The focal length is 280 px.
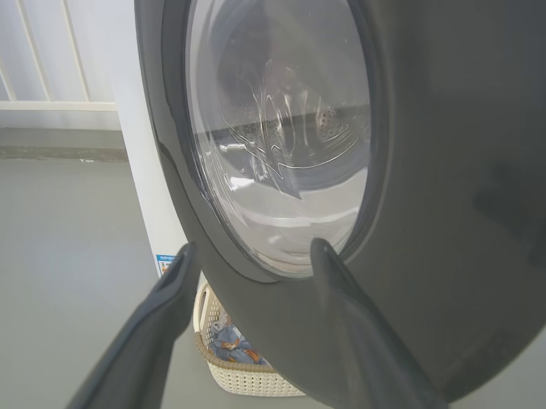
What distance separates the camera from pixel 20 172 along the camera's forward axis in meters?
1.132

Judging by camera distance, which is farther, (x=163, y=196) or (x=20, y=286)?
(x=20, y=286)

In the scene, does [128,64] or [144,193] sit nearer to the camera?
[128,64]

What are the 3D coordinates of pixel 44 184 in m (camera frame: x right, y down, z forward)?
(-0.901, -0.076, 1.056)

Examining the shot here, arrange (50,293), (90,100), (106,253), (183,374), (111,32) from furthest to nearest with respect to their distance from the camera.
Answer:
(90,100)
(106,253)
(50,293)
(183,374)
(111,32)

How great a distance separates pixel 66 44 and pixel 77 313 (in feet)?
3.363

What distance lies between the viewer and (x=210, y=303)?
53.1cm

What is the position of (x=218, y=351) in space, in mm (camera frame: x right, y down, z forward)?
(-97, 261, 500)

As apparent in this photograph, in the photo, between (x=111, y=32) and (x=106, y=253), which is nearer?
(x=111, y=32)

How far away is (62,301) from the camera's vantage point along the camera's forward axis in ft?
2.052

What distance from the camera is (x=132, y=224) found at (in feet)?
2.887

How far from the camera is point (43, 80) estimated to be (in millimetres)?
1083

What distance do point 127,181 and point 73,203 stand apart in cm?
21.5

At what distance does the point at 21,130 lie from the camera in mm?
1257

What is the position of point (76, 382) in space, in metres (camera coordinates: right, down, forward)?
(-0.345, 0.313, 0.475)

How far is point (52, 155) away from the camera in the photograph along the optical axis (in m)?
1.185

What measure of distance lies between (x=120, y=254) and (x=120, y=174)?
0.537 m

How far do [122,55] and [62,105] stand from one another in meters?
1.032

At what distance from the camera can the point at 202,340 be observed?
0.439 meters

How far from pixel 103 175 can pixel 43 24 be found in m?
0.603

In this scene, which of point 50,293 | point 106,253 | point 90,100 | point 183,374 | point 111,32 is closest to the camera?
point 111,32

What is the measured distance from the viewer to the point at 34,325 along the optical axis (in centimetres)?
56.8

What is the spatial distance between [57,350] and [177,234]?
0.323m
